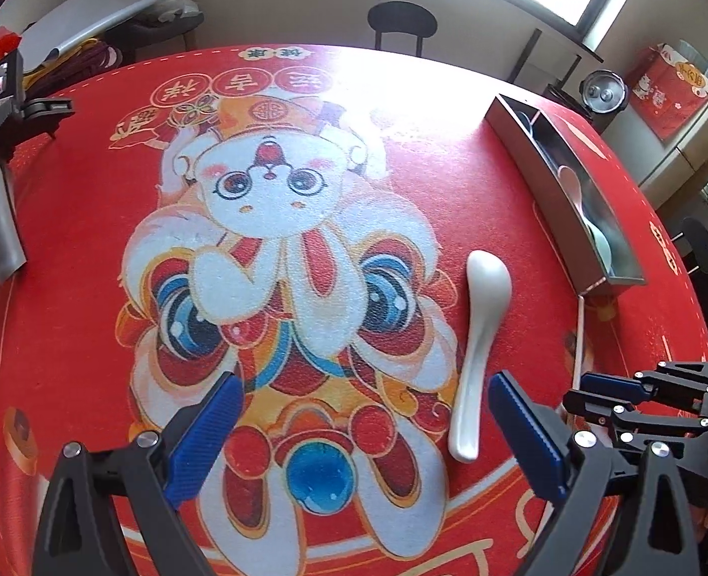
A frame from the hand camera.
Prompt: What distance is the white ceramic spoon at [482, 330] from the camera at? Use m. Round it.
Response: 0.18

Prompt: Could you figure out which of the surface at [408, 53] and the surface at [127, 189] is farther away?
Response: surface at [408, 53]

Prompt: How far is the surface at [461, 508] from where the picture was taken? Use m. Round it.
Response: 0.13

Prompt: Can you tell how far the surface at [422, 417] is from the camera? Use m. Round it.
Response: 0.16

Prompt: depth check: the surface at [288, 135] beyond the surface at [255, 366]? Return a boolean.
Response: True

